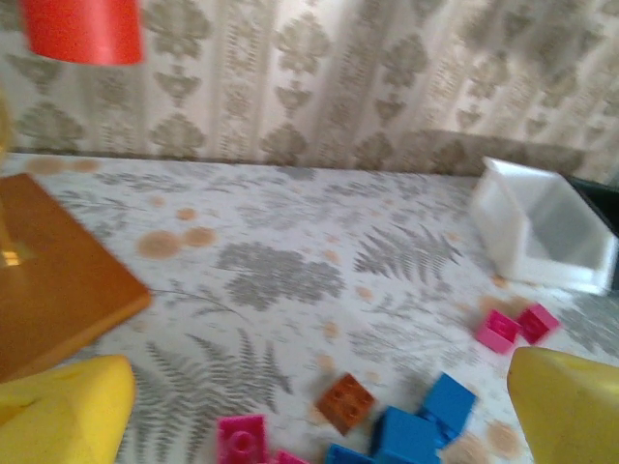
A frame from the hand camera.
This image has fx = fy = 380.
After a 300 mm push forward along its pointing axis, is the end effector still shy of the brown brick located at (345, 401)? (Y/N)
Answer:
N
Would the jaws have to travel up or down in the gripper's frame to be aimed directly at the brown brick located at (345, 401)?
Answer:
down
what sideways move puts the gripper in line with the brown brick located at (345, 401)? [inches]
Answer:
0.9 right
